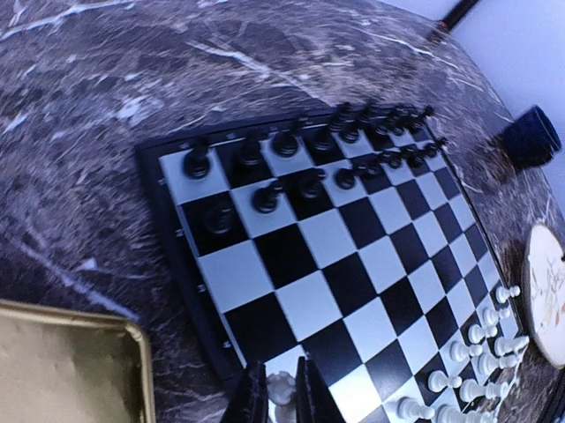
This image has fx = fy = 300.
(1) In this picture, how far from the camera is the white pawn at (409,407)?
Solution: approximately 15.2 cm
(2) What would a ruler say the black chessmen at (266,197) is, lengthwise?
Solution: approximately 2.0 cm
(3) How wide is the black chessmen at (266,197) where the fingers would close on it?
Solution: approximately 1.4 cm
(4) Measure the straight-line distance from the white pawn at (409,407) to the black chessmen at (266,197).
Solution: approximately 16.1 cm
